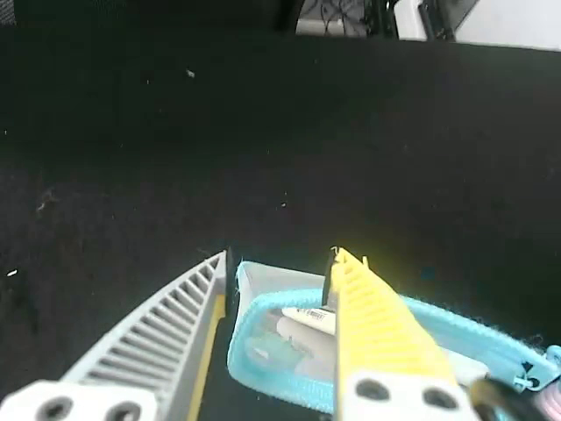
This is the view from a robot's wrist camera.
the spot at (435,188) depth (from camera): 407 mm
the spot at (148,157) depth (from camera): 395 mm
the spot at (364,155) depth (from camera): 415 mm
the spot at (256,228) depth (from camera): 373 mm
